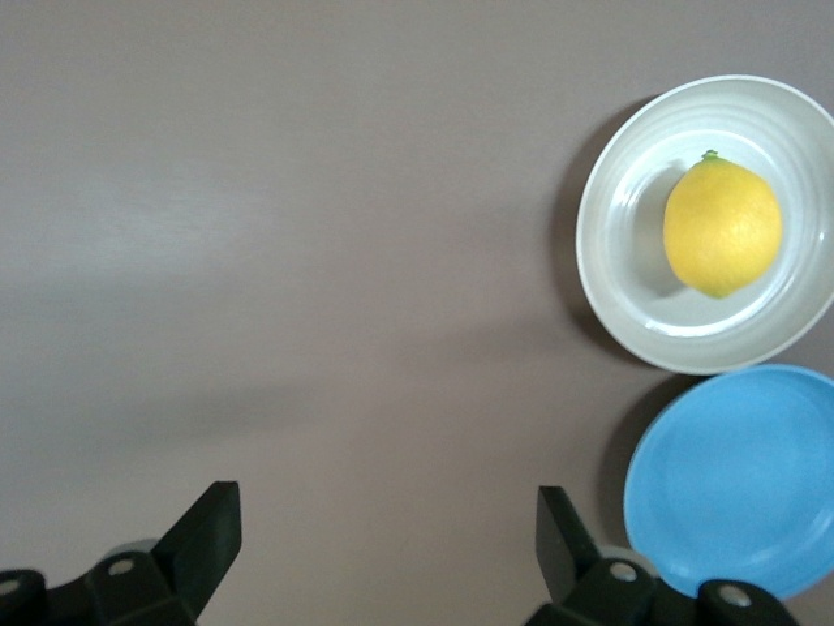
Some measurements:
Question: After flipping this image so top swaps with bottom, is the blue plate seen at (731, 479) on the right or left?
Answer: right

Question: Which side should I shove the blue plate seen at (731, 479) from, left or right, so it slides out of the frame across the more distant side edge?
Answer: right

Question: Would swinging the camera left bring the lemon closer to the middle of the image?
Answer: no

